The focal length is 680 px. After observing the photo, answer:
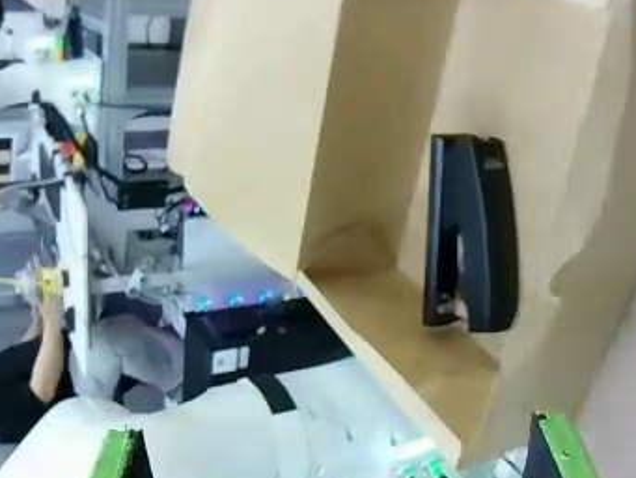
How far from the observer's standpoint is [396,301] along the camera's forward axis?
448 mm

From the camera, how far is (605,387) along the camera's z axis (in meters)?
0.34

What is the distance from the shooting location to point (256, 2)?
0.44 meters

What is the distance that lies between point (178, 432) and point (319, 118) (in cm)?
26.4

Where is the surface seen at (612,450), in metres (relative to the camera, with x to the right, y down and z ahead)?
(0.161, 0.113, 0.335)

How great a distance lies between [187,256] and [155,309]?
0.38 meters

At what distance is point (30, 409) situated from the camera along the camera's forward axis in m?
2.29

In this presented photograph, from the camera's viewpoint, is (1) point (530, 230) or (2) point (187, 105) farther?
(2) point (187, 105)

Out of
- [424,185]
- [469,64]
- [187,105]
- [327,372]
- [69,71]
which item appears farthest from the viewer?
[69,71]

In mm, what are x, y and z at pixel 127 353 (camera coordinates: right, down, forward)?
(-683, 410, 2367)

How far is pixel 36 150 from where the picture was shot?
2539 mm

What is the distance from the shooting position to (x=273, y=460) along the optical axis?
1.784 feet

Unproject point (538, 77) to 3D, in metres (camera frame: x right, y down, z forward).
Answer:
(0.123, -0.090, 0.361)

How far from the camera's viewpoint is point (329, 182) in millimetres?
425

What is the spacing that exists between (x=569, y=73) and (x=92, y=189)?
6.077 ft

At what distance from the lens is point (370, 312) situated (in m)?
0.42

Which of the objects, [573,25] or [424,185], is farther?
[424,185]

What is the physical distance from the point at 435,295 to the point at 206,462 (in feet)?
0.73

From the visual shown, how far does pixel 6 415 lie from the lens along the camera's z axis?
2223 millimetres

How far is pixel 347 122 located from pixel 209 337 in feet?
5.54

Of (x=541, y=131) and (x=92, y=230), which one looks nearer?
(x=541, y=131)

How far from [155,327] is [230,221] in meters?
2.07

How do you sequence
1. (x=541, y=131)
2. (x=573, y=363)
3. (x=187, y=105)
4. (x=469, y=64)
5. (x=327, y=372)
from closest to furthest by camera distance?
(x=573, y=363) < (x=541, y=131) < (x=469, y=64) < (x=187, y=105) < (x=327, y=372)
